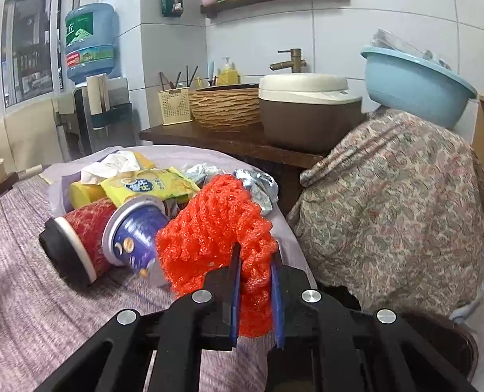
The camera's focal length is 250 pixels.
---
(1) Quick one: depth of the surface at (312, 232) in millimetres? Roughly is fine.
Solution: 636 millimeters.
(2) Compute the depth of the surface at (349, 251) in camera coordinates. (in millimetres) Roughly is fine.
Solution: 604 millimeters.
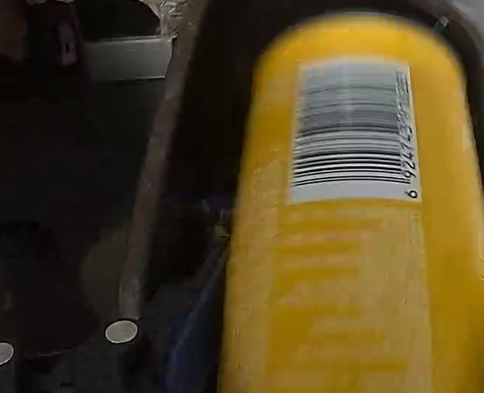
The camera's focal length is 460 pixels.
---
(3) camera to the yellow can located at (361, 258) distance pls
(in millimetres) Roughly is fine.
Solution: 85 millimeters.
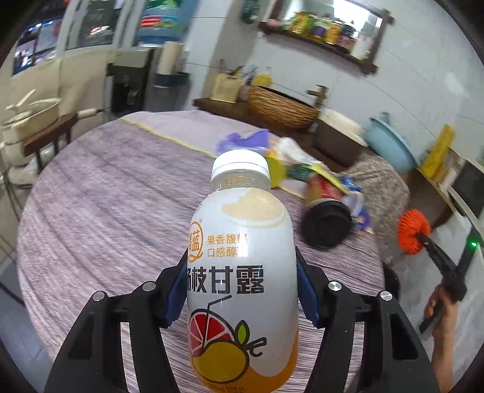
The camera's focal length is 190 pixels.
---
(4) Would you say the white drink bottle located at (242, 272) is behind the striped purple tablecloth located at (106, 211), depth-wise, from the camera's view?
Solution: No.
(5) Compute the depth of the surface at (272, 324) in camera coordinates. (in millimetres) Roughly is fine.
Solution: 68 millimeters.
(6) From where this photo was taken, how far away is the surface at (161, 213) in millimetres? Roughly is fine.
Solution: 252 millimeters.
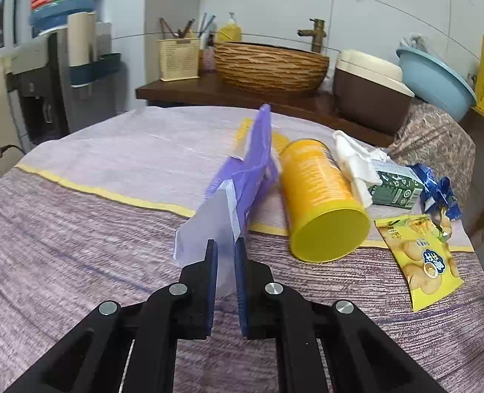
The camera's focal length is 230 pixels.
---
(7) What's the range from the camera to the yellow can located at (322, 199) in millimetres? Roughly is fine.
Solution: 169 millimeters.
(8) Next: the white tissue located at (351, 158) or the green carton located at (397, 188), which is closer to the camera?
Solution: The white tissue.
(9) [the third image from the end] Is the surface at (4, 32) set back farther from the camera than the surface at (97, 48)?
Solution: No.
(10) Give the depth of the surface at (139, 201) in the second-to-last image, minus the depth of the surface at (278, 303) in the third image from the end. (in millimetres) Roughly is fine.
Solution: 164 millimeters.
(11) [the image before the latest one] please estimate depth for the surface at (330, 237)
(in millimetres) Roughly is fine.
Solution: 264 millimeters.
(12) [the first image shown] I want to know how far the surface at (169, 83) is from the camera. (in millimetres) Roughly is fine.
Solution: 957 millimeters.
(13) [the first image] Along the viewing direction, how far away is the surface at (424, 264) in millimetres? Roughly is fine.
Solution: 475 millimeters.
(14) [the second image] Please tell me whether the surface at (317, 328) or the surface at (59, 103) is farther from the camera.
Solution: The surface at (59, 103).
